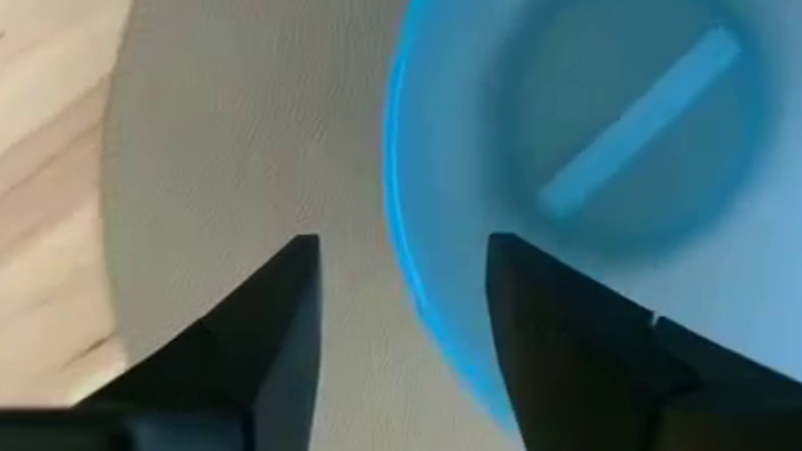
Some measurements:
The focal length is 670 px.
**Straight-line distance, gripper fingertips to the pale bar?
[1] 6.4 centimetres [2] 12.7 centimetres [3] 3.3 centimetres**
2

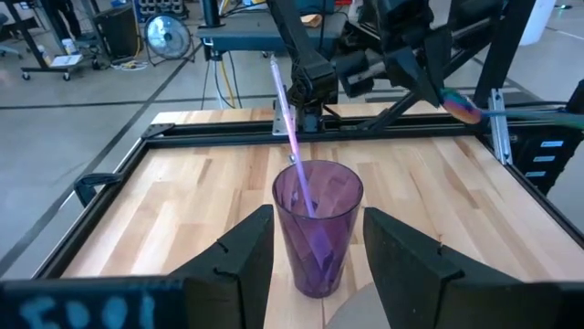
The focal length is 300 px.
**Straight-line distance, gripper fingertips to the cup at <317, 229>?
[1] 16.8 centimetres [2] 8.9 centimetres**
1

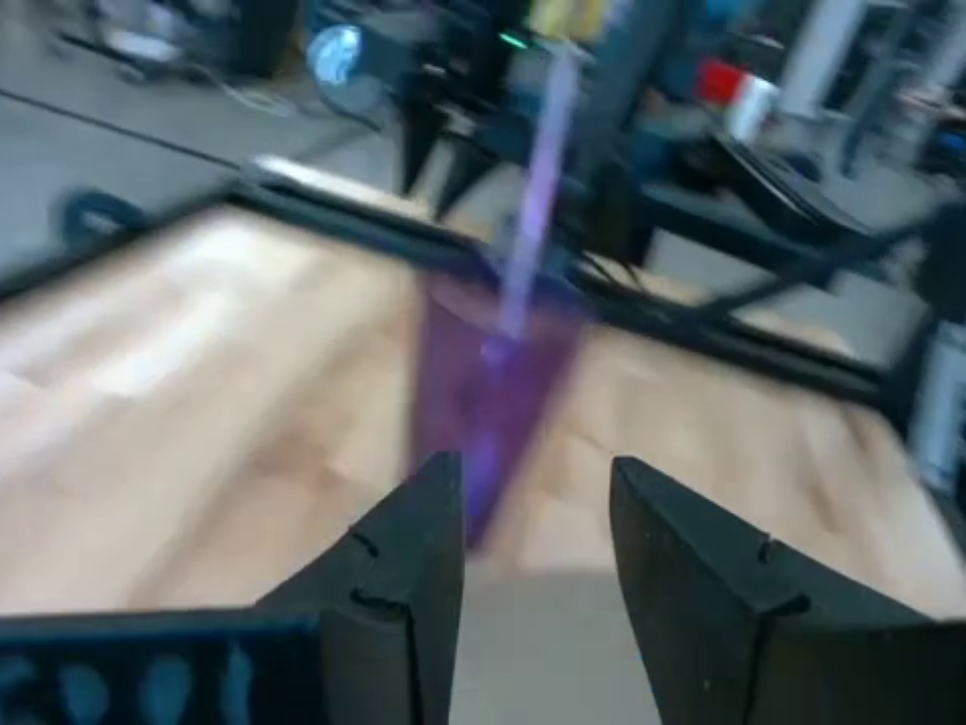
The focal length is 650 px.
**Straight-line distance, gripper fingertips to the cup at <481, 405>?
[1] 11.1 centimetres [2] 35.0 centimetres [3] 6.2 centimetres [4] 19.7 centimetres**
4

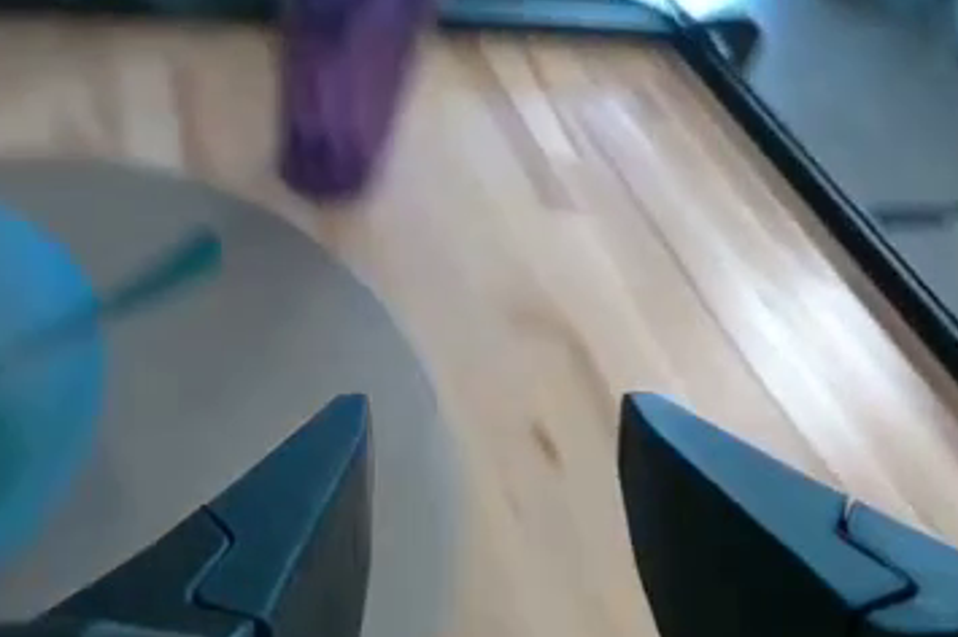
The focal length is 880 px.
**Straight-line distance, gripper fingertips to the purple cup?
[1] 35.7 centimetres [2] 70.7 centimetres**
1

